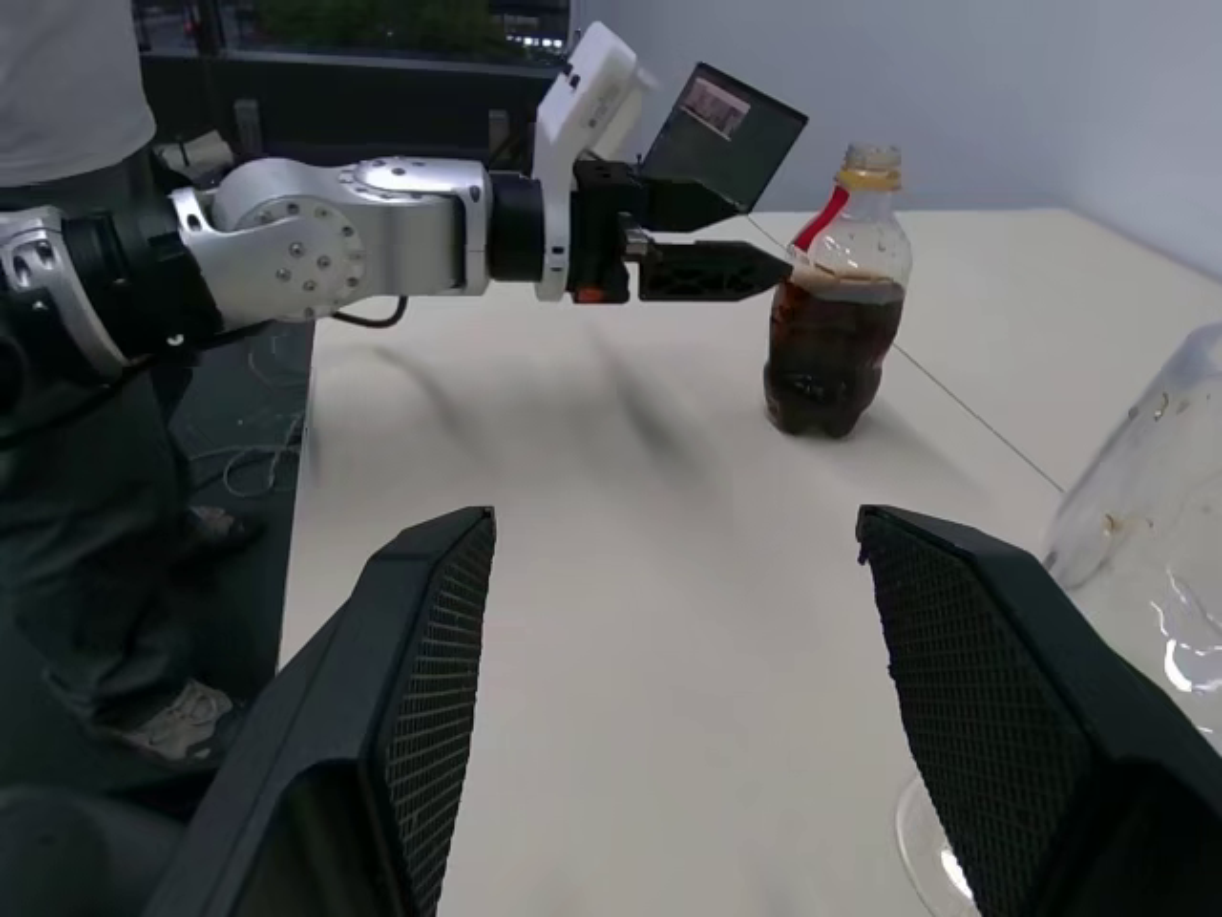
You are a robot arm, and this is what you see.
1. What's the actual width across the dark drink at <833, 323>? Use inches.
I'd put it at 2 in.
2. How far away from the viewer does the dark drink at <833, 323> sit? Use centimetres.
Its depth is about 37 cm.
